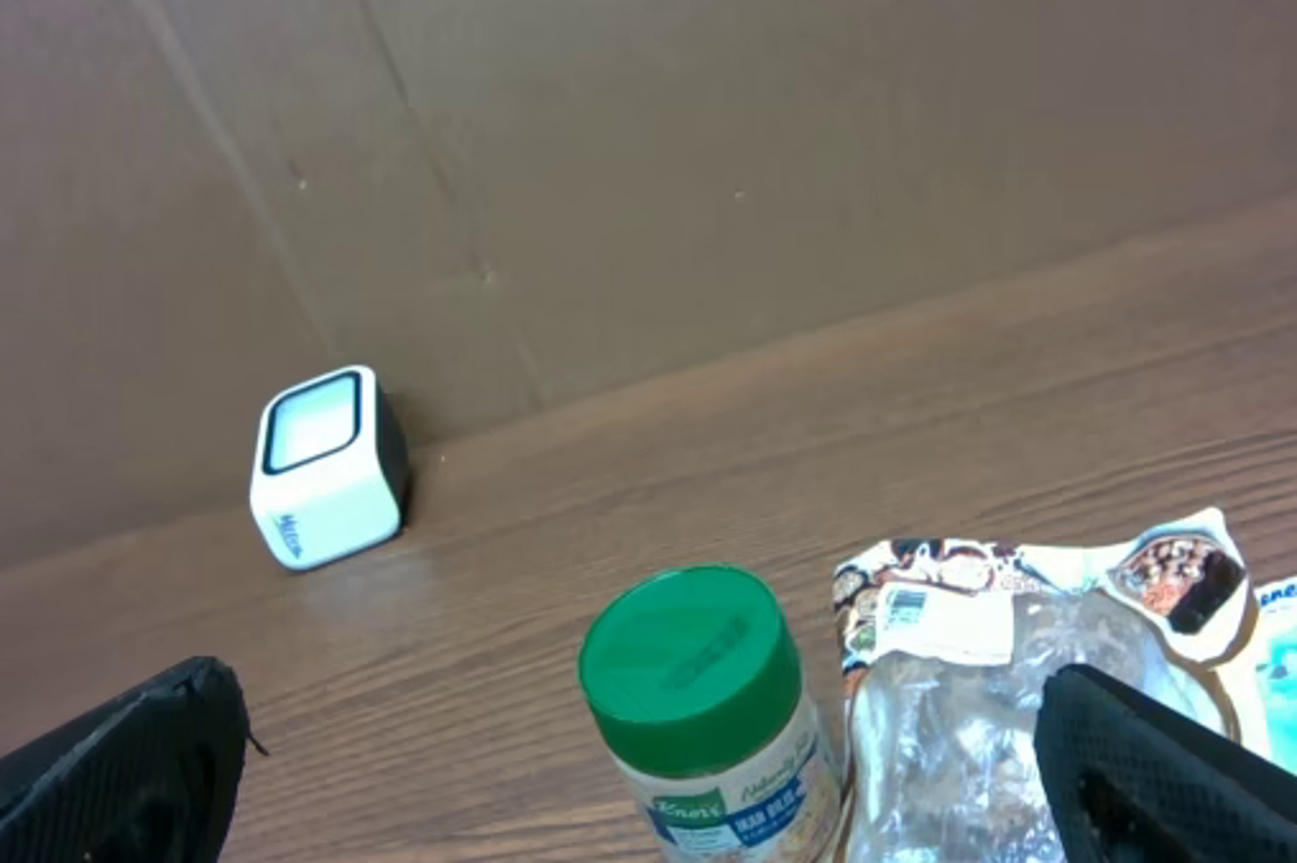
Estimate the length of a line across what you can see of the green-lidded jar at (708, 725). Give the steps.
True size ≈ 6.0 cm
Edges: (613, 758), (809, 692)
Size in the image = sqrt((809 - 613)^2 + (758 - 692)^2) = 207 px
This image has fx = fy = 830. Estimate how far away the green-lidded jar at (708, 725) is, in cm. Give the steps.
Depth = focal length * true size / size in the image = 830 * 6.0 / 207 = 24.1 cm
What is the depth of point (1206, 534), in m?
0.276
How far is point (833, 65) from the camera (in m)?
0.531
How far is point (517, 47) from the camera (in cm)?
53.9
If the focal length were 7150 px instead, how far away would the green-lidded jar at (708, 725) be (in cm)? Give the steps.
Depth = focal length * true size / size in the image = 7150 * 6.0 / 207 = 207.2 cm
